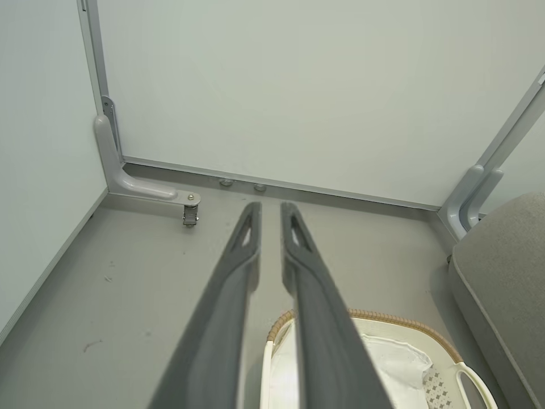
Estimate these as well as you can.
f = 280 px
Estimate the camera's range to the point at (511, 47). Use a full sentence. In camera coordinates, the point at (511, 47) has a depth of 607mm.
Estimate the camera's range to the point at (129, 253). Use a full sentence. In camera coordinates, the point at (129, 253) has a depth of 636mm.
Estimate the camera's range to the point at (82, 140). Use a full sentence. In camera coordinates, the point at (82, 140) has a depth of 530mm.
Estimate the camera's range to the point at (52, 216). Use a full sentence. In camera coordinates, the point at (52, 216) has a depth of 465mm.
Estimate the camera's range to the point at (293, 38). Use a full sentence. In camera coordinates, the point at (293, 38) has a depth of 603mm.
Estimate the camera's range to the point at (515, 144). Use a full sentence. In camera coordinates, the point at (515, 144) has a depth of 750mm.
